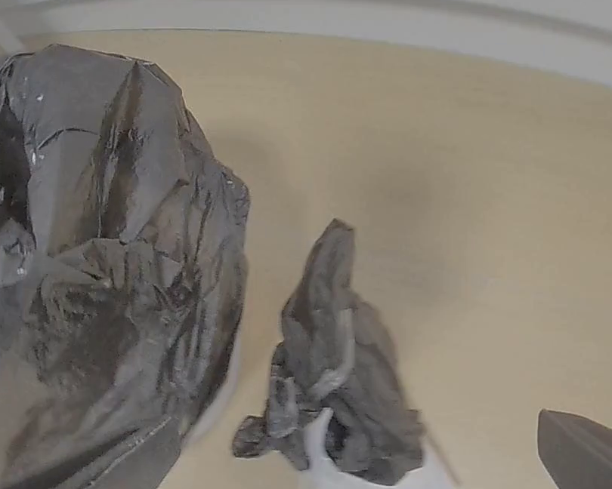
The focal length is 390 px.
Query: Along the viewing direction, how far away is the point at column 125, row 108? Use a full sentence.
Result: The point at column 125, row 108 has a depth from the camera of 15.4 centimetres.
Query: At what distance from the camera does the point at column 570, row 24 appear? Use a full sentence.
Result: The estimated depth of the point at column 570, row 24 from the camera is 29.4 centimetres.
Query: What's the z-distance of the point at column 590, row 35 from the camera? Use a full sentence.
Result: In camera coordinates, the point at column 590, row 35 has a depth of 29.4 centimetres.
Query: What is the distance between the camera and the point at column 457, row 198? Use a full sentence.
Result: From the lens, the point at column 457, row 198 is about 33.8 centimetres away.
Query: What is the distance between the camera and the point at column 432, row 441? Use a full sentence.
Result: The depth at the point at column 432, row 441 is 26.9 centimetres.
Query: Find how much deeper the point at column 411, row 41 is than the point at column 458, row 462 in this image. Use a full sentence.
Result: Relative to the point at column 458, row 462, the point at column 411, row 41 is further back by 15.1 centimetres.
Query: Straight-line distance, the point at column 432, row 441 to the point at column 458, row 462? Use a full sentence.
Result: As the crow flies, the point at column 432, row 441 to the point at column 458, row 462 is 2.5 centimetres.
